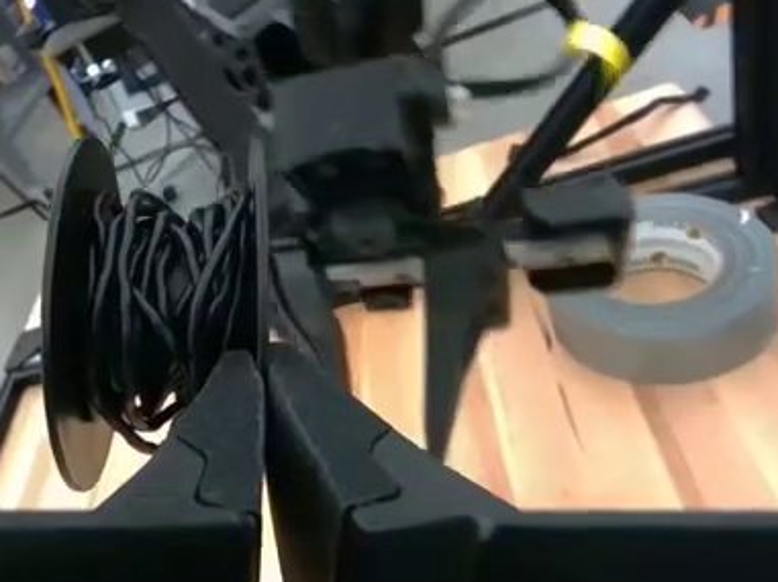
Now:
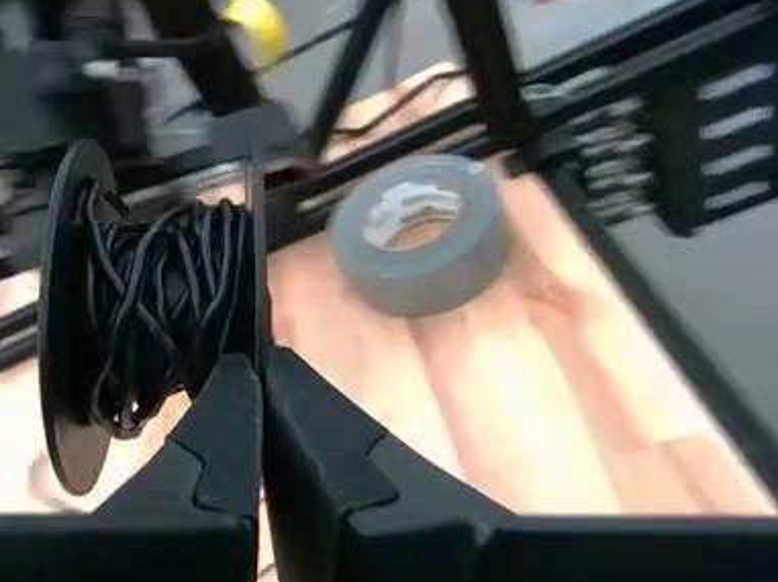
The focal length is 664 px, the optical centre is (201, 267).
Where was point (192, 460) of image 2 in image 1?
on the gripper
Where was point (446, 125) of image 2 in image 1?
[677, 159]
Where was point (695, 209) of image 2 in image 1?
out of view
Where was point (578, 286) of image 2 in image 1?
out of view
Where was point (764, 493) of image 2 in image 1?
out of view
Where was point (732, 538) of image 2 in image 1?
on the gripper
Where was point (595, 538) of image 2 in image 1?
on the gripper
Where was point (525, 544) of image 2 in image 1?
on the gripper
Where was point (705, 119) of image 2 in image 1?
out of view
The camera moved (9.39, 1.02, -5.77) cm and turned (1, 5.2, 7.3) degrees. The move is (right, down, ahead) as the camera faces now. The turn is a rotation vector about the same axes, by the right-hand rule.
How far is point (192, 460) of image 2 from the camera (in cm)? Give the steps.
In image 1: it moves with the camera, so can't triangulate
Estimated depth ~ 6.7 cm
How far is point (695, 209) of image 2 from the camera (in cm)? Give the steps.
In image 1: out of view, so can't triangulate
Estimated depth ~ 62.2 cm
